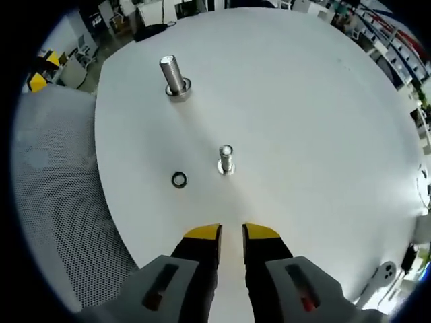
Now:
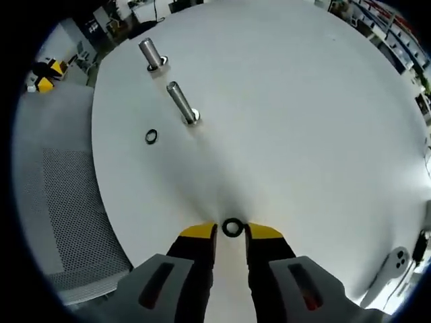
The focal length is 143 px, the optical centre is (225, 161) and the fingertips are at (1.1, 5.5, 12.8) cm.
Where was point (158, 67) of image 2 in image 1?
[180, 93]
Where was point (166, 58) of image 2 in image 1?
[188, 81]
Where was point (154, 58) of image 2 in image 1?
[176, 82]
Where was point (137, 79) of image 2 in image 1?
[146, 89]
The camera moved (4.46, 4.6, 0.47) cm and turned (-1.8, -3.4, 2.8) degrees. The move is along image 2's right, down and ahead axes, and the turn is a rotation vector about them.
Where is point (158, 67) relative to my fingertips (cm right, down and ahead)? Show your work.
Same point in image 1: (180, 93)
Lens distortion: too large to triangulate
Depth by eye ≈ 16.1 cm
Right of the camera ≈ -9.9 cm
Down from the camera ≈ -14.0 cm
Offset = (right, down, depth) - fingertips = (-9.9, -14.0, 16.1) - (1.1, 5.5, 12.8) = (-11.0, -19.5, 3.3) cm
Between the fingers? no
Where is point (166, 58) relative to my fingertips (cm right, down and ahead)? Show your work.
Same point in image 1: (188, 81)
Lens distortion: too large to triangulate
Depth by eye ≈ 16.4 cm
Right of the camera ≈ -9.1 cm
Down from the camera ≈ -16.1 cm
Offset = (right, down, depth) - fingertips = (-9.1, -16.1, 16.4) - (1.1, 5.5, 12.8) = (-10.2, -21.6, 3.6) cm
Between the fingers? no
